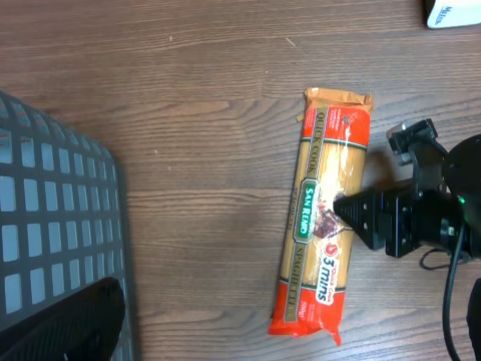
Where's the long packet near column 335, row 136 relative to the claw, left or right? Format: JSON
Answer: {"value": "right"}
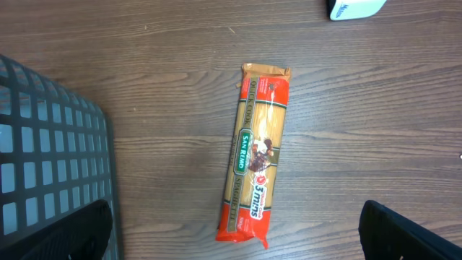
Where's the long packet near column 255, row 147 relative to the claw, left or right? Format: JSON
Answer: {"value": "right"}
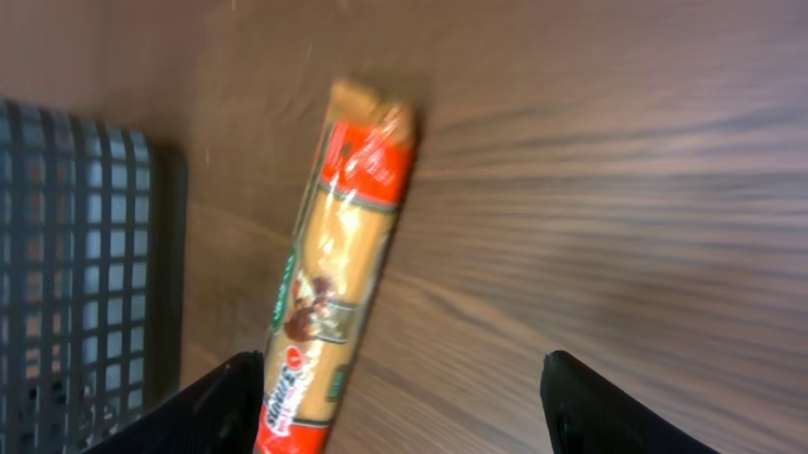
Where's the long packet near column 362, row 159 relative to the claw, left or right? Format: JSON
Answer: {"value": "left"}
